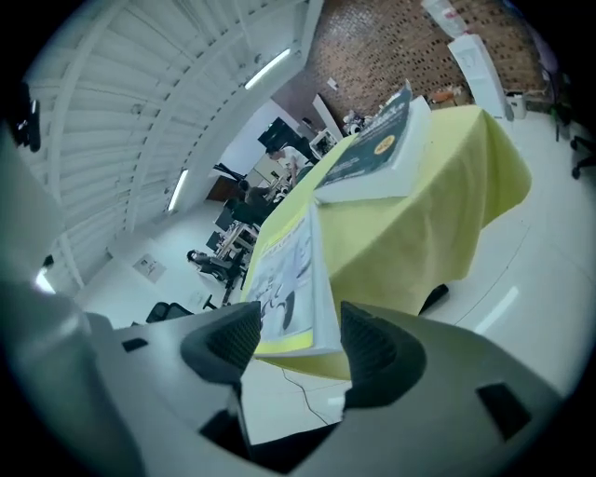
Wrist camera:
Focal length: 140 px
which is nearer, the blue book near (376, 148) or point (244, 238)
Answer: That's the blue book near (376, 148).
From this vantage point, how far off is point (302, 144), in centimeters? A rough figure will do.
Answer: It's about 212 cm away.
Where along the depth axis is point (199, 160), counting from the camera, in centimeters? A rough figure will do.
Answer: Approximately 308 cm.
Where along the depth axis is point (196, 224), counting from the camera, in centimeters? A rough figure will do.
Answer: Estimated at 393 cm.
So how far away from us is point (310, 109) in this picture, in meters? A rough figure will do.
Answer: The camera is 4.28 m from point (310, 109).
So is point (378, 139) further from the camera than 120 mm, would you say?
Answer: Yes.
